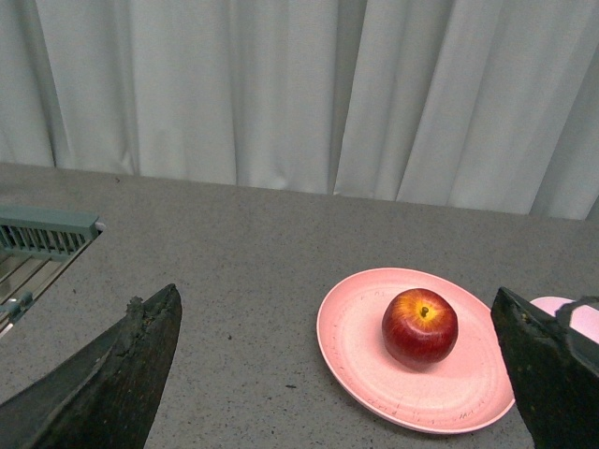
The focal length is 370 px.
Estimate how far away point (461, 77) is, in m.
0.60
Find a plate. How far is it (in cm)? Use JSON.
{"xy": [462, 393], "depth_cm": 39.2}
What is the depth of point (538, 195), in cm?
73.8
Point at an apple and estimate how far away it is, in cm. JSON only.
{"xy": [418, 318], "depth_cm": 38.5}
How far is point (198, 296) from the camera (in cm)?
49.9
